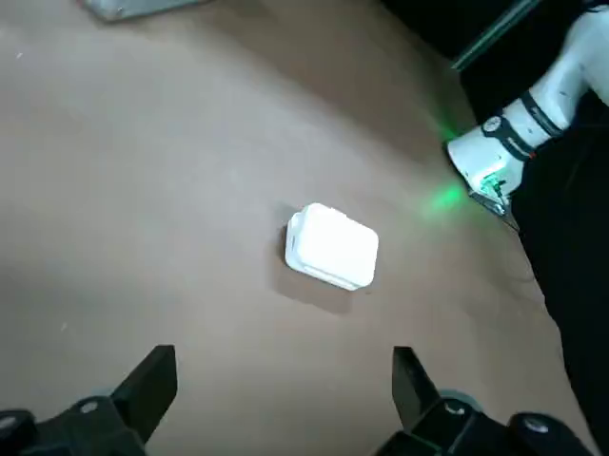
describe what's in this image A small white box-like object with rounded corners sits on a plain tan surface, with black gripper fingers at the bottom edge and part of a white robot arm at the upper right.
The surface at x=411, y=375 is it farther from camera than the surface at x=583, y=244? No.
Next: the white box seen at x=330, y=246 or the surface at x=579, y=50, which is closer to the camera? white box seen at x=330, y=246
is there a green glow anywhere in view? Yes, at the upper right.
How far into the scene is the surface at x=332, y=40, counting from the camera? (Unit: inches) 32
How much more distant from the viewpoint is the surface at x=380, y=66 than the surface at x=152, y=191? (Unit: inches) 22
